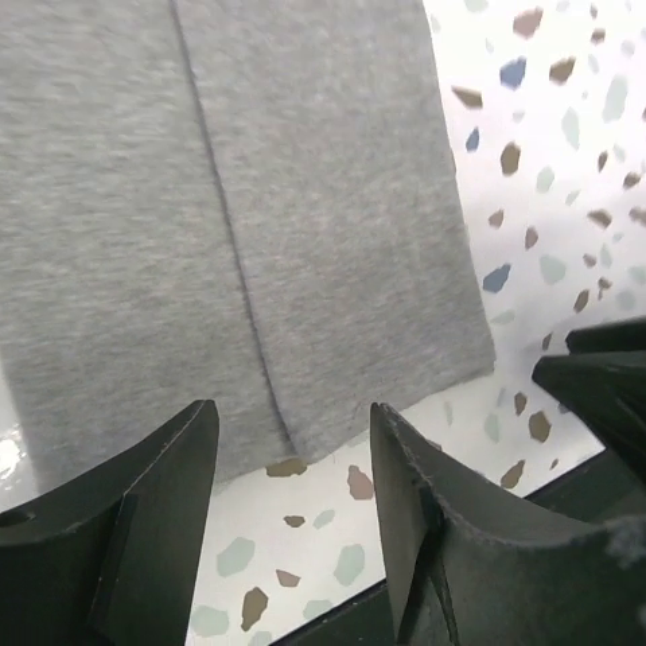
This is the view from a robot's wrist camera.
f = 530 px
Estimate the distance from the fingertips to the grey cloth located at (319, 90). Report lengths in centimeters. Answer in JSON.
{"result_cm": 14.7}
